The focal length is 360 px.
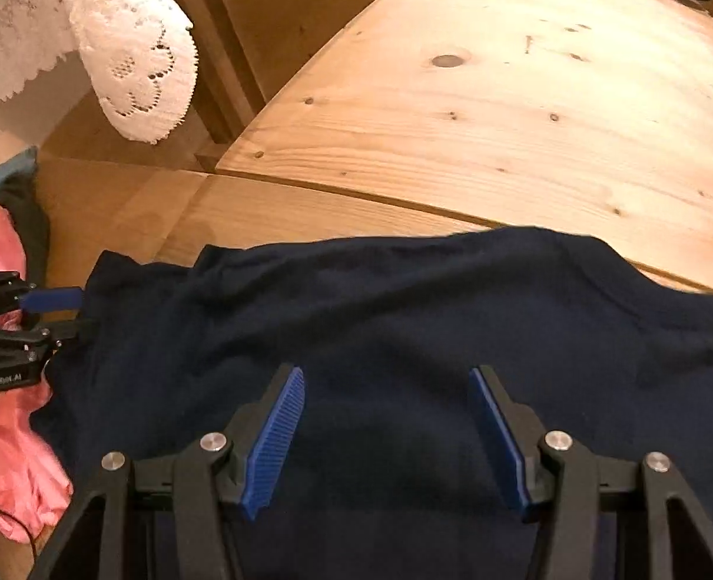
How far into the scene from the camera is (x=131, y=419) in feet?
0.517

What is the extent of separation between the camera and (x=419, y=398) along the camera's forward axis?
5.71 inches

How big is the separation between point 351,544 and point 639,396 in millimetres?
142

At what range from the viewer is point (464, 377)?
0.144 metres

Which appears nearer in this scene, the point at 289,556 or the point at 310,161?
the point at 289,556

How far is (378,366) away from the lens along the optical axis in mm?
154

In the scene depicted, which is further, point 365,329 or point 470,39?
point 470,39

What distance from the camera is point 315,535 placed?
0.410 feet

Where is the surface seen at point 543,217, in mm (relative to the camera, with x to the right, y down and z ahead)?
(109, -42, 189)

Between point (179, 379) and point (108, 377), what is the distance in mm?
56

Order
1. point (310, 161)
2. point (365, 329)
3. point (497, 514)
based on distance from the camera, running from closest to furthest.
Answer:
point (497, 514)
point (365, 329)
point (310, 161)

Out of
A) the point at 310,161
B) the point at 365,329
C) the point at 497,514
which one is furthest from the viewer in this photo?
the point at 310,161

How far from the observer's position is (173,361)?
0.170 metres

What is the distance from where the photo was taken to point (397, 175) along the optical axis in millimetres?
217

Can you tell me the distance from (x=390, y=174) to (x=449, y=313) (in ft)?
0.340

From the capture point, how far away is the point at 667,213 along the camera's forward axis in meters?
0.175

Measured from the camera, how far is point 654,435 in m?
0.112

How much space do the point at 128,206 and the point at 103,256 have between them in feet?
0.185

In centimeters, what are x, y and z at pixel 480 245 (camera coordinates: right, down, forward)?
(6.0, -2.1, 16.9)

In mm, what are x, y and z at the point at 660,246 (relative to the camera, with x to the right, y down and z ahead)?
(189, -26, 167)

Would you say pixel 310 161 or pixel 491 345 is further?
pixel 310 161

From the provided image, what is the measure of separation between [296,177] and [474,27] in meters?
0.277

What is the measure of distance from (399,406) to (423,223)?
4.03 inches
